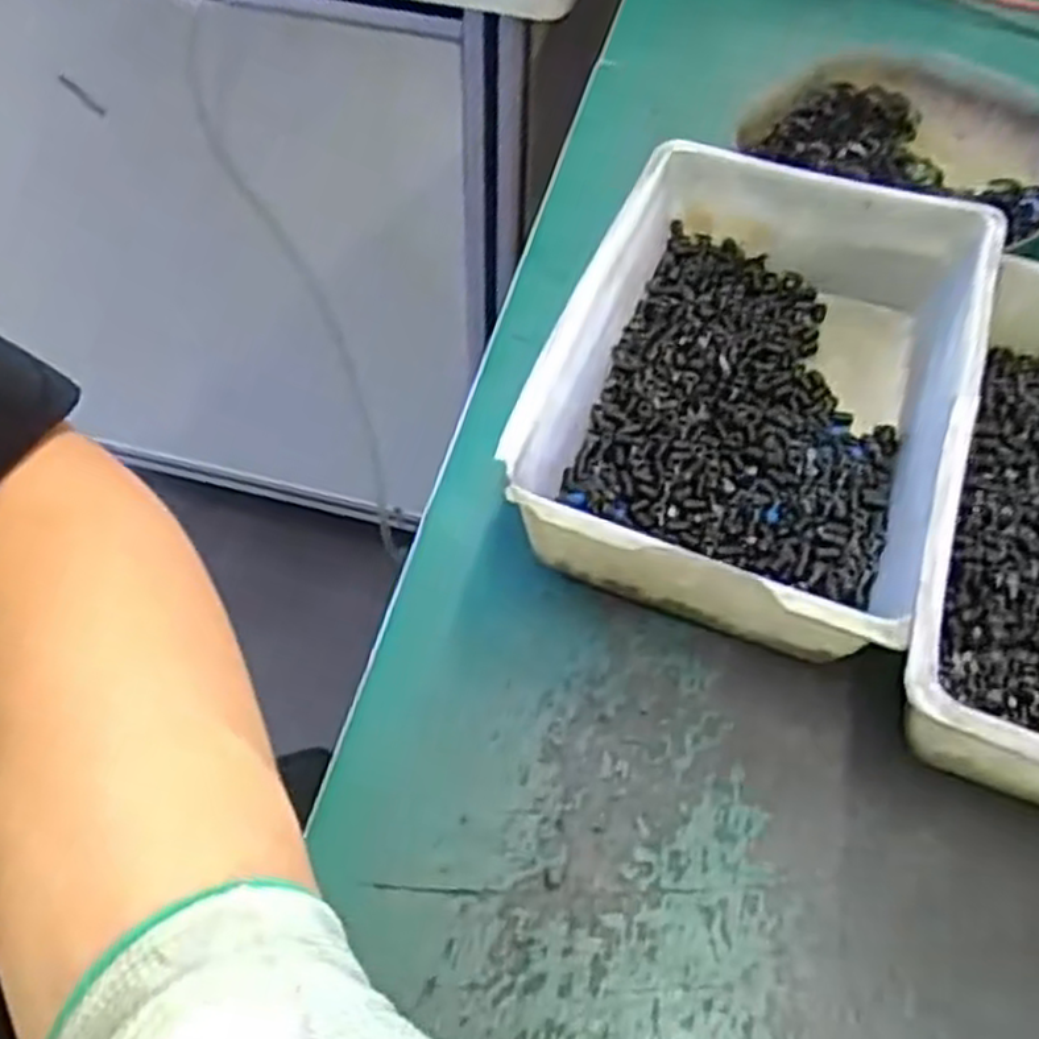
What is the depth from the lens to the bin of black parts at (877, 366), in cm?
35.7
